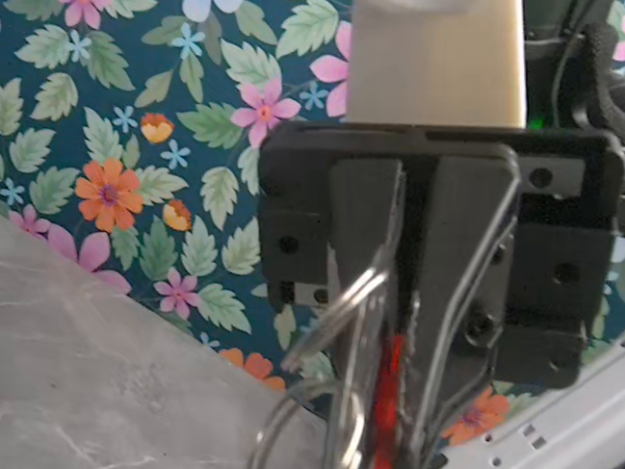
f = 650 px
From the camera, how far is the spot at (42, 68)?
0.737m.
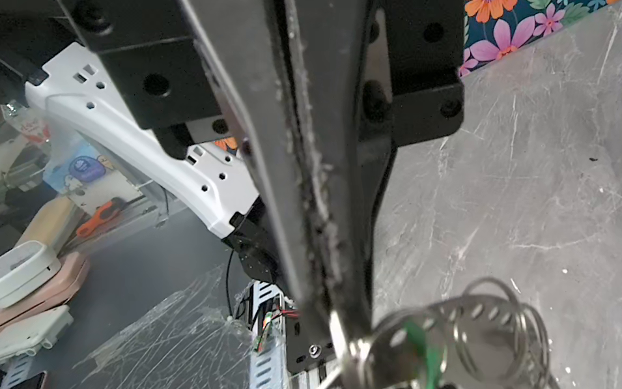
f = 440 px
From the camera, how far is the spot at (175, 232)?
0.766m.
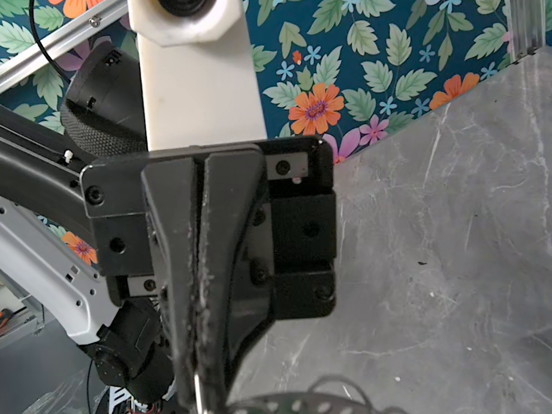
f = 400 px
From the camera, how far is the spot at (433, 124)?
0.726m.
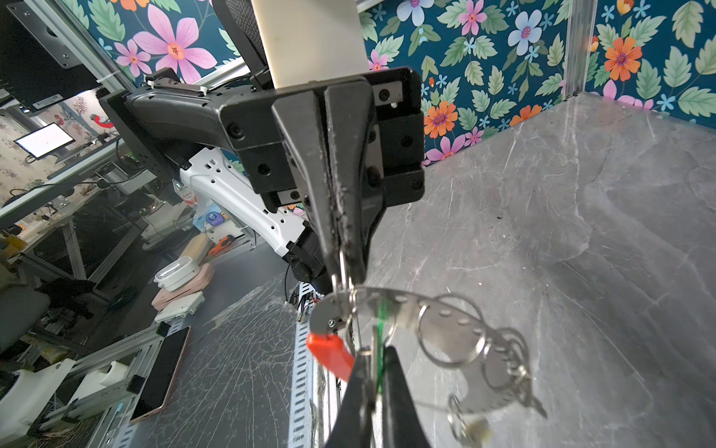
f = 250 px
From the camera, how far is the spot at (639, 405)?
0.264m.
